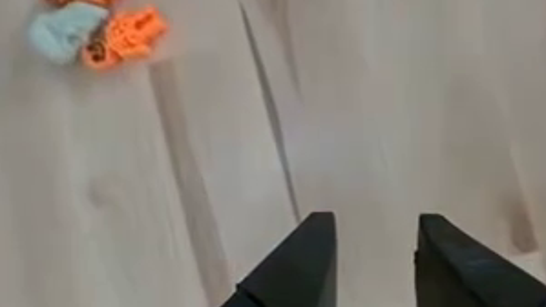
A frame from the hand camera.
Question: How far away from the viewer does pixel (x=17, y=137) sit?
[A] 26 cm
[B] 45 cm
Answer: [A] 26 cm

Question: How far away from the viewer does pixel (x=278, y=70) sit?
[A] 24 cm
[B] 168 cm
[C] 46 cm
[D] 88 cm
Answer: [A] 24 cm

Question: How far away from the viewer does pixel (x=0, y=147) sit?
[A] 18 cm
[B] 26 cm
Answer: [B] 26 cm

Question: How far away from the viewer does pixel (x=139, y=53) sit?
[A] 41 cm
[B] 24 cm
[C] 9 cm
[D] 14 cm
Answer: [B] 24 cm

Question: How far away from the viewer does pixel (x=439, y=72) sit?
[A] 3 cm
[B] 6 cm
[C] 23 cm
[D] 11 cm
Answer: [C] 23 cm

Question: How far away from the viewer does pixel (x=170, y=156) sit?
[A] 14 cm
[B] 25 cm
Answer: [B] 25 cm

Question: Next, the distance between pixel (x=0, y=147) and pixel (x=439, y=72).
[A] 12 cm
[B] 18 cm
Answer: [B] 18 cm

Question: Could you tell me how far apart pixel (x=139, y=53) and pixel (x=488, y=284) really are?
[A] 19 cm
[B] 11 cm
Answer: [A] 19 cm

